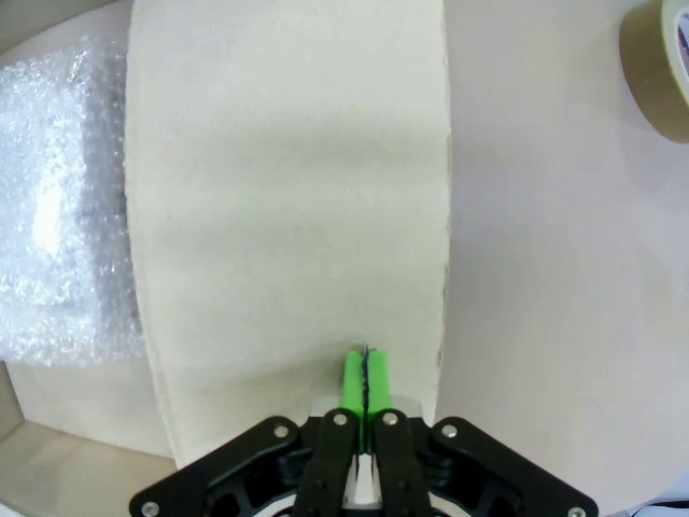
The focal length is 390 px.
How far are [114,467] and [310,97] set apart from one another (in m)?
0.30

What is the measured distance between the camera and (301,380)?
13.5cm

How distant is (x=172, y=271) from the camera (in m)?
0.12

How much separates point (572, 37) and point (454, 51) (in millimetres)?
87

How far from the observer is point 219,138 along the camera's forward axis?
0.11 metres

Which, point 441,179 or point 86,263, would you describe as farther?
point 86,263

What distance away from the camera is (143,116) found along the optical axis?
110 mm

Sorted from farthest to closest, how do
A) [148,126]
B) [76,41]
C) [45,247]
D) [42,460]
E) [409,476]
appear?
[42,460]
[76,41]
[45,247]
[148,126]
[409,476]

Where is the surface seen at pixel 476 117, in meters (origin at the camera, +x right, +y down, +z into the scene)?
(0.076, -0.086, 0.201)

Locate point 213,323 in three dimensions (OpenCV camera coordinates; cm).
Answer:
(-4.6, 1.9, 12.7)

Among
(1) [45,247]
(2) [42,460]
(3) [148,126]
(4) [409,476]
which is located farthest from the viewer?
(2) [42,460]

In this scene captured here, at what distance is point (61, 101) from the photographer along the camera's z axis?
0.509ft

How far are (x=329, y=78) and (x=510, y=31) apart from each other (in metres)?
0.15

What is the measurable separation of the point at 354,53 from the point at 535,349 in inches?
8.36

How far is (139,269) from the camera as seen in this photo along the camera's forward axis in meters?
0.12

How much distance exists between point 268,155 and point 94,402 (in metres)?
0.26

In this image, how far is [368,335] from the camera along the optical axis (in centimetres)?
13.3

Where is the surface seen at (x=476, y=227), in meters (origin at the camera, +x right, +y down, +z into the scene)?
(0.077, -0.023, 0.215)

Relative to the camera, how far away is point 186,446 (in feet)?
0.45

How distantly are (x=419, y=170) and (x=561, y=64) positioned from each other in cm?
16.4

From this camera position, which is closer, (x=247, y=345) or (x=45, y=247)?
(x=247, y=345)

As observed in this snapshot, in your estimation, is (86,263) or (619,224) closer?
(86,263)

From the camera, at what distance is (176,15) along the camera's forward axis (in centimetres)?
10.3
